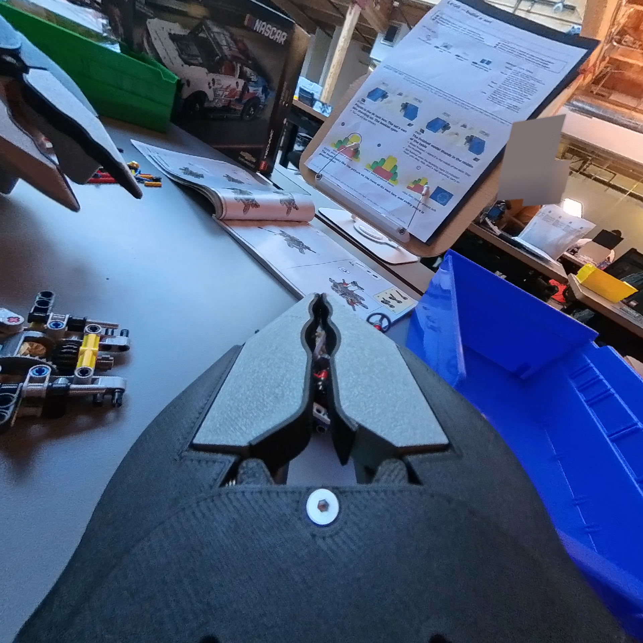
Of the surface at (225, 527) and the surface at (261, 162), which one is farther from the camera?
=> surface at (261, 162)
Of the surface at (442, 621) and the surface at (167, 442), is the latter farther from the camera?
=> Yes.
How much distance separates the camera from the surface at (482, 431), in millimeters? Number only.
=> 68
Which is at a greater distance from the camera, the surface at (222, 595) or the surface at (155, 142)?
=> surface at (155, 142)
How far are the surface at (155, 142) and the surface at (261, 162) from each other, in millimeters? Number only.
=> 208
